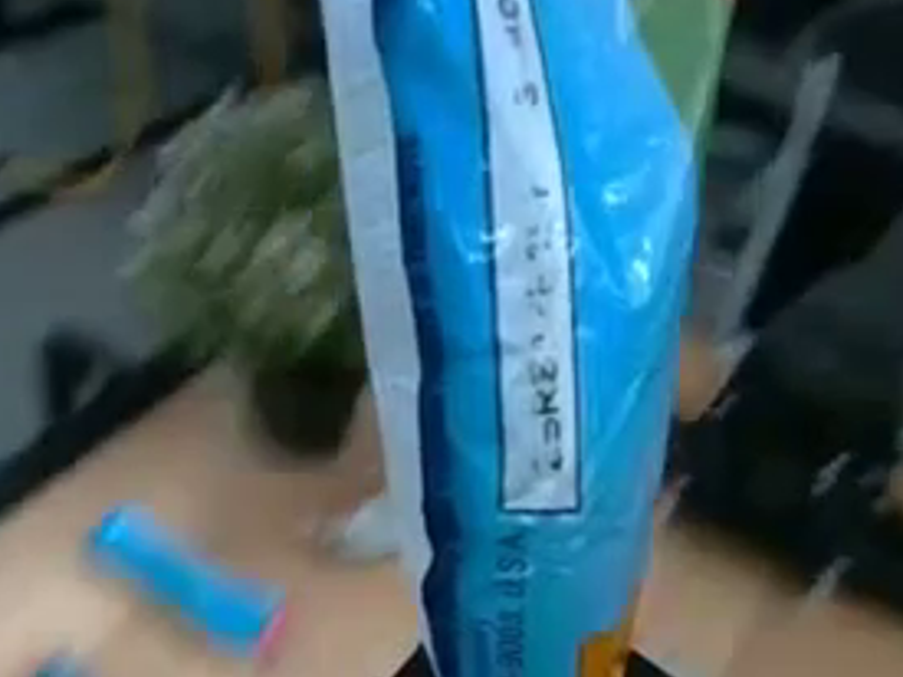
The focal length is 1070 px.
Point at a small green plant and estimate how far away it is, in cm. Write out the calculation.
Pixel: (238, 267)
Edges: (217, 102), (250, 366)
Size in the image = √((250 - 217)² + (366 - 102)²) = 266 px
Real size ≈ 14.2 cm
Distance = focal length · real size / size in the image = 1070 · 14.2 / 266 = 57.1 cm
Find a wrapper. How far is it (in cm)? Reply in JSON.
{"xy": [530, 11], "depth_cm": 6.7}
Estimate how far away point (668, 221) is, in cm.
7.0
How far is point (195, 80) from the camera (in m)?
3.131
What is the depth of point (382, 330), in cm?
7.5
